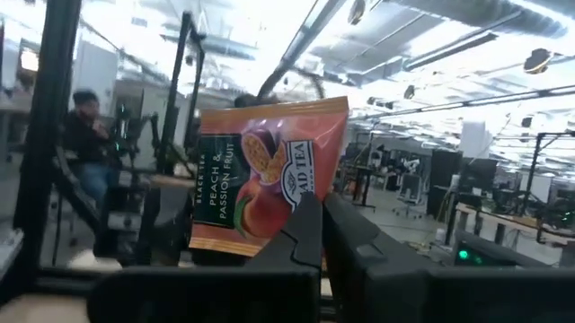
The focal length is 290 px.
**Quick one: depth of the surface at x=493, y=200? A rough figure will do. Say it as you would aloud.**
eleven feet

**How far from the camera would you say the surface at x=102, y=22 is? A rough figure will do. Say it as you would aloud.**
eleven feet

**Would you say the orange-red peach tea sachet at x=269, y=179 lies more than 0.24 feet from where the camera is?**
yes

